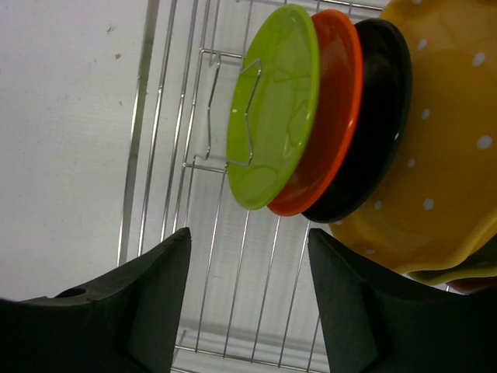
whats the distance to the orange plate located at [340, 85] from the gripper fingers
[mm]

About 105 mm.

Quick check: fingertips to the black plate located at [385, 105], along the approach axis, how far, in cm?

About 7.3 cm.

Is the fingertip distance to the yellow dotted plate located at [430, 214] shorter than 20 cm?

Yes.

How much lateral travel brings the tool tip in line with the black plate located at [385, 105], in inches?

Right by 3.2 in.

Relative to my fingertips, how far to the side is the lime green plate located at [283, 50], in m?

Right by 0.024 m.

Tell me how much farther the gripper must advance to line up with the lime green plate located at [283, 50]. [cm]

About 12.3 cm.

